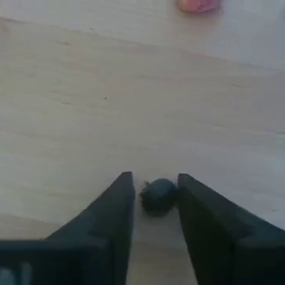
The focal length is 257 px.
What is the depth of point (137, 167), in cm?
10.5
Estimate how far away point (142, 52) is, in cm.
12.5
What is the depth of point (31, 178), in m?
0.103
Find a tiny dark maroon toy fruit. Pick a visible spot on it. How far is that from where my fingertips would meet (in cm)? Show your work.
Where the fingertips would meet: at (162, 186), depth ≈ 10.9 cm
Tiny dark maroon toy fruit: at (158, 195), depth ≈ 9.8 cm
Ahead = object depth - fingertip depth = 9.8 - 10.9 = -1.1 cm
Right of the fingertips ≈ -0.3 cm
Down from the fingertips ≈ 0.1 cm
Total distance = sqrt(ahead^2 + right^2 + down^2) = sqrt((-1.1)^2 + (-0.3)^2 + 0.1^2) = 1.1 cm
